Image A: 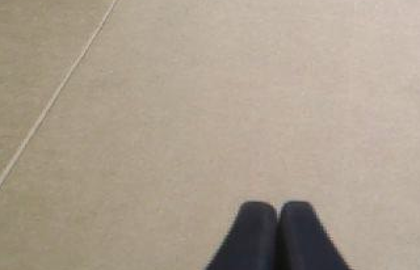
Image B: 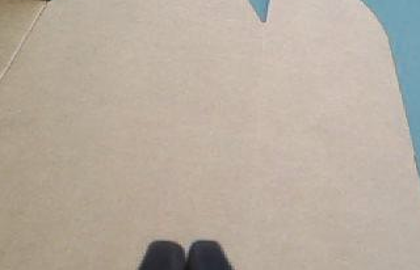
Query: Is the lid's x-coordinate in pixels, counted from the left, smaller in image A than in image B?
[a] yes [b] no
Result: b
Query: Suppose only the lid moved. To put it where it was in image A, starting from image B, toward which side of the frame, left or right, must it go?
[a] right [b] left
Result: a
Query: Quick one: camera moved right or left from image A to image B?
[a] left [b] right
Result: b
